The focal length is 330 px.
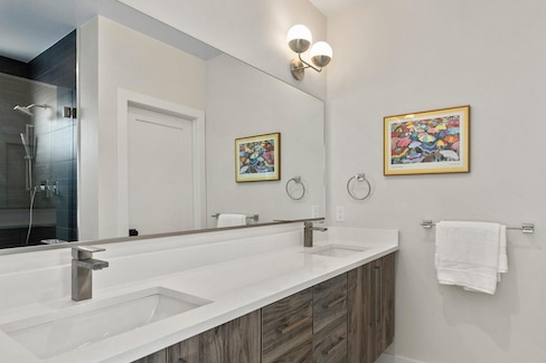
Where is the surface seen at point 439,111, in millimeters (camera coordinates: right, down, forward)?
(1048, -442, 1979)

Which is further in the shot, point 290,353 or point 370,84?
point 370,84

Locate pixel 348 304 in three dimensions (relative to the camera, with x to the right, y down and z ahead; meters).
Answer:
(0.38, 0.61, 1.56)

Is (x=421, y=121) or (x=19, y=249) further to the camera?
(x=421, y=121)

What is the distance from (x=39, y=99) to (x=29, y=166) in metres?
0.22

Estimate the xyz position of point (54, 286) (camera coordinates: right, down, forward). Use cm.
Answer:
(-71, 35, 113)

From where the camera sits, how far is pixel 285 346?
1.17 m

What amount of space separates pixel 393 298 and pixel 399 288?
0.08 meters

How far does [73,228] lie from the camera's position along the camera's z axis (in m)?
1.20

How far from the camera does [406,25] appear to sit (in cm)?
217

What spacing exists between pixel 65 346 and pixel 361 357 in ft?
4.49

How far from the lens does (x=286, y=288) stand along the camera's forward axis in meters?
1.17

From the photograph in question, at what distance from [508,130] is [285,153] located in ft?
4.36

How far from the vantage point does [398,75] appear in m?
2.18

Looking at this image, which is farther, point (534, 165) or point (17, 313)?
point (534, 165)

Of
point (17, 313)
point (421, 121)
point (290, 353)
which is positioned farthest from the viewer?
point (421, 121)

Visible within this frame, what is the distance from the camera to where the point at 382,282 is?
1.91 meters

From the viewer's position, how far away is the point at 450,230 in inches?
72.6

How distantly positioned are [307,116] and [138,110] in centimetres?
125

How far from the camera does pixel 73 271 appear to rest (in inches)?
43.2

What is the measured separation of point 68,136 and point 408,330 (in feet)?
7.04

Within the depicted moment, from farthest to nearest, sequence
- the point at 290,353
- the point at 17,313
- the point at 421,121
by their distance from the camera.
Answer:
the point at 421,121 > the point at 290,353 > the point at 17,313

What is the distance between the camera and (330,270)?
4.68 feet
